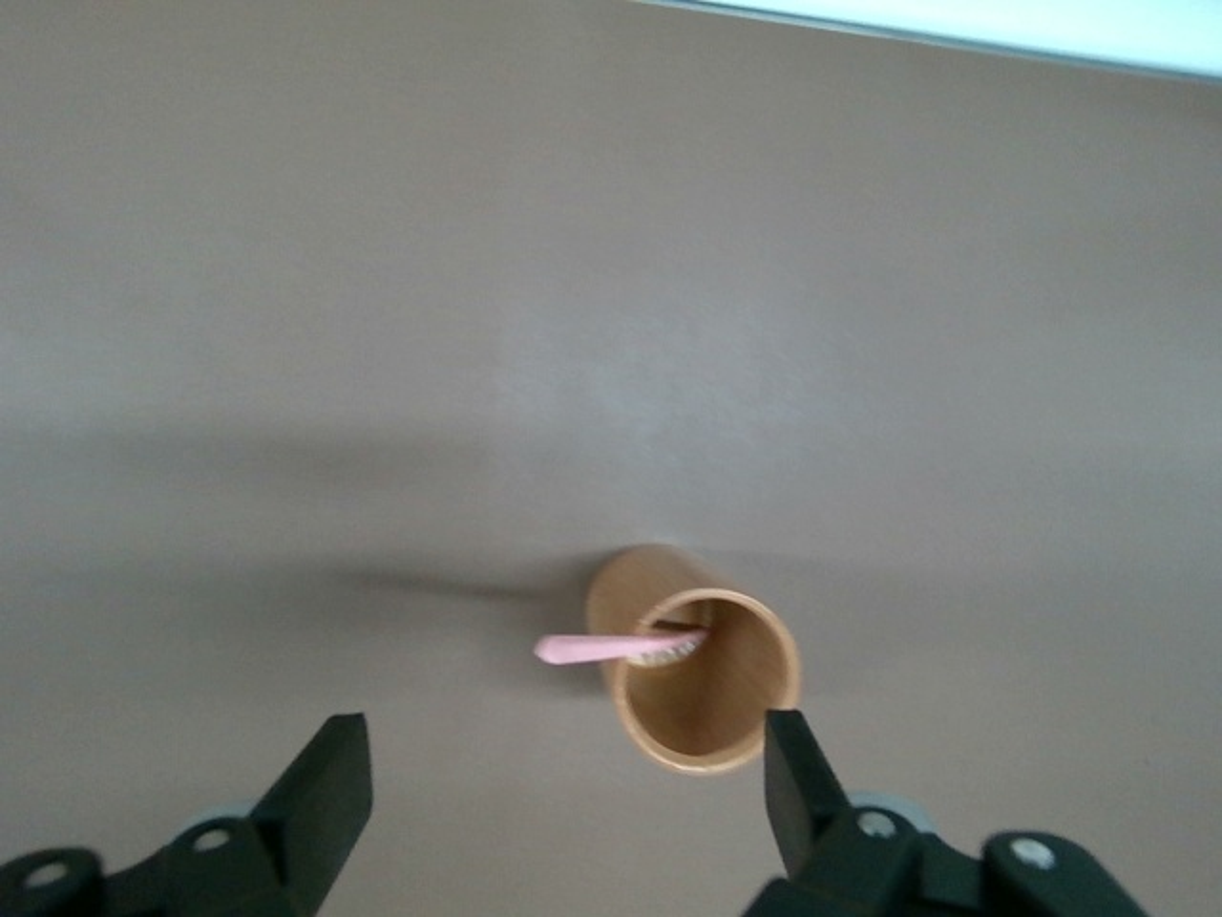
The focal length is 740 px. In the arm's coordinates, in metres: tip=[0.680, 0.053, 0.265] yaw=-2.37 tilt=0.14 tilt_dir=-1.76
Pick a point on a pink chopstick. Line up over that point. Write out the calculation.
Pink chopstick: pixel (615, 648)
Where the gripper would land: (542, 549)
Gap right in the picture ≈ 0.024 m
Gap up in the picture ≈ -0.017 m
Picture right, in the arm's axes = (cos(yaw), sin(yaw)) = (cos(-2.37), sin(-2.37)) = (-0.717, -0.697)
Picture up, in the arm's axes = (-sin(yaw), cos(yaw)) = (0.697, -0.717)
Move = gap right * picture right + gap up * picture up = 0.024 * (-0.717, -0.697) + (-0.017) * (0.697, -0.717) = (-0.029, -0.005) m
Goal = tip + move = (0.680, 0.053) + (-0.029, -0.005) = (0.651, 0.048) m
Distance to move = sqrt((-0.029)^2 + (-0.005)^2) = 0.029 m
Already lined up (within 0.02 m)? 0.029 >= 0.02, so no
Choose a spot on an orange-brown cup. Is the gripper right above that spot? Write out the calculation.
Orange-brown cup: pixel (701, 681)
Where the gripper would land: (542, 549)
Gap right in the picture ≈ 0.082 m
Gap up in the picture ≈ -0.065 m
Picture right, in the arm's axes = (cos(yaw), sin(yaw)) = (cos(-2.37), sin(-2.37)) = (-0.717, -0.697)
Picture up, in the arm's axes = (-sin(yaw), cos(yaw)) = (0.697, -0.717)
Move = gap right * picture right + gap up * picture up = 0.082 * (-0.717, -0.697) + (-0.065) * (0.697, -0.717) = (-0.104, -0.011) m
Goal = tip + move = (0.680, 0.053) + (-0.104, -0.011) = (0.576, 0.042) m
Distance to move = sqrt((-0.104)^2 + (-0.011)^2) = 0.105 m
Lined up (within 0.02 m)? 0.105 >= 0.02, so no
